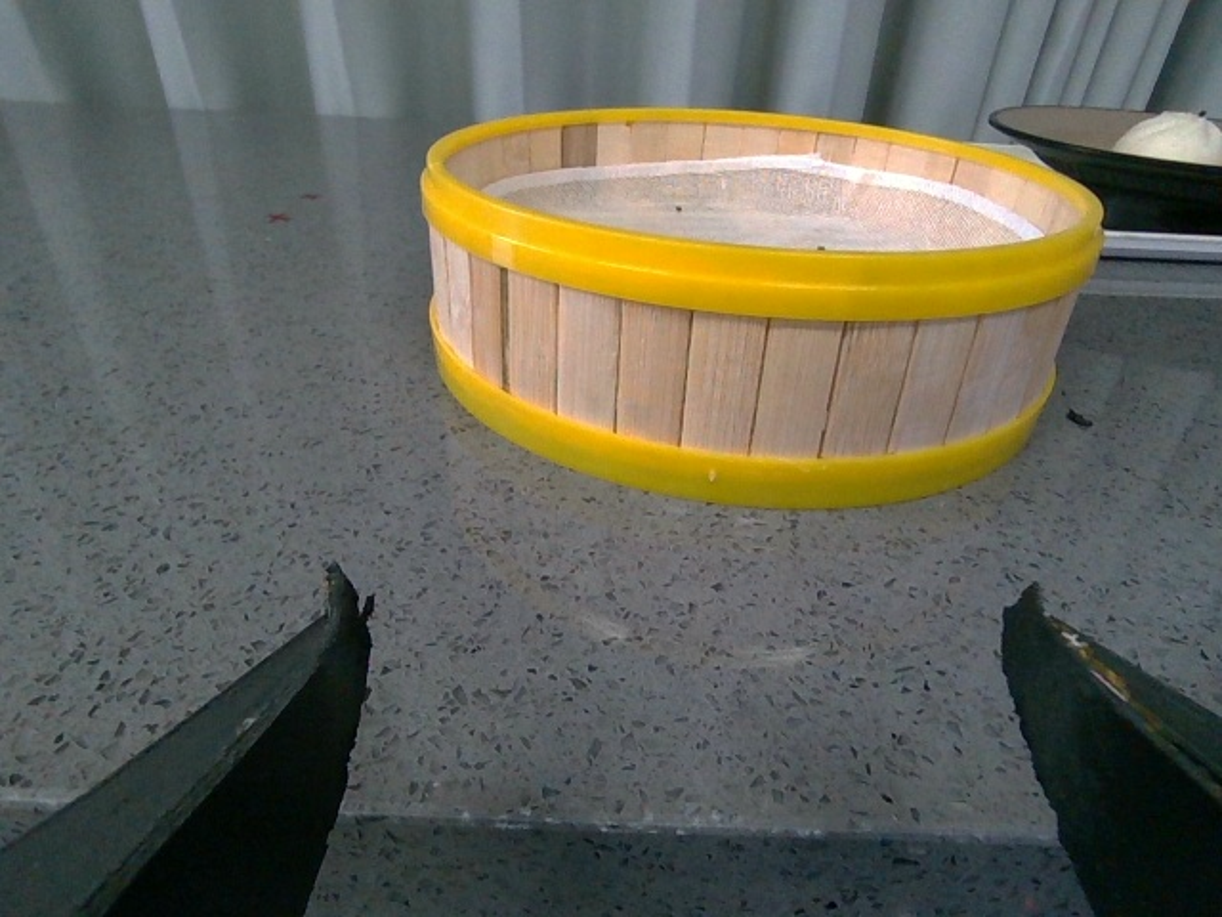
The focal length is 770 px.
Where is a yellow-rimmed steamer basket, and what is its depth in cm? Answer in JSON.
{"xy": [669, 363], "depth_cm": 18.4}
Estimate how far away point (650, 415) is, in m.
0.192
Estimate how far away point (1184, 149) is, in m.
0.393
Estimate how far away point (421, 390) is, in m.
0.247
